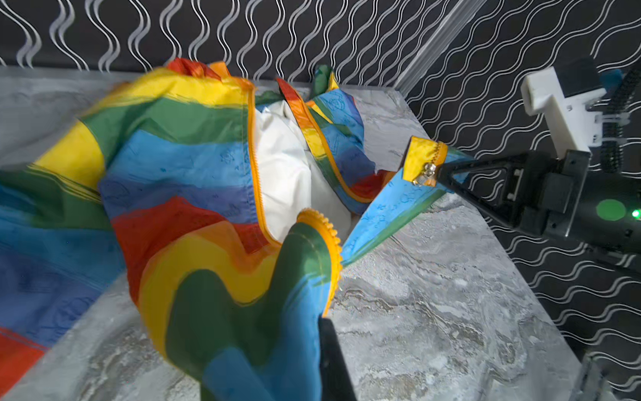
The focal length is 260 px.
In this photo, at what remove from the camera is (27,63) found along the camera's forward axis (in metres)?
0.332

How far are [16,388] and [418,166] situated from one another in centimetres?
39.6

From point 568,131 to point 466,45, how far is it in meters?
0.544

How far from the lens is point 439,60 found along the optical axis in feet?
2.274

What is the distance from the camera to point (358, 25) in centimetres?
52.8

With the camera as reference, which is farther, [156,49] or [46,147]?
[156,49]

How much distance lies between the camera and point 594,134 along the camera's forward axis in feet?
0.695

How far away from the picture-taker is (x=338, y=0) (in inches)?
18.13

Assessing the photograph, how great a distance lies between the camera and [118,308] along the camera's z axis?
255mm

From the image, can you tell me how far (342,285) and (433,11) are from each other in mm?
618

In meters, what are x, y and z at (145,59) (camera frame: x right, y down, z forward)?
(-0.277, -0.209, 0.396)

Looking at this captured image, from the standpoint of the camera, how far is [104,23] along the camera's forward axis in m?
0.336

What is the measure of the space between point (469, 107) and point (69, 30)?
2.581 ft

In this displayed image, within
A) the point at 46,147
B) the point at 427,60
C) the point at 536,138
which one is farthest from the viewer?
the point at 427,60

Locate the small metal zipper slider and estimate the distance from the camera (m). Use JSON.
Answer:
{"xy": [430, 170], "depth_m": 0.278}

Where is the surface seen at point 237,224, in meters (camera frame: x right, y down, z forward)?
(-0.096, 0.025, 0.298)

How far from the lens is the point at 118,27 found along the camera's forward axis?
34.6 centimetres

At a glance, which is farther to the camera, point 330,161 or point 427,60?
point 427,60
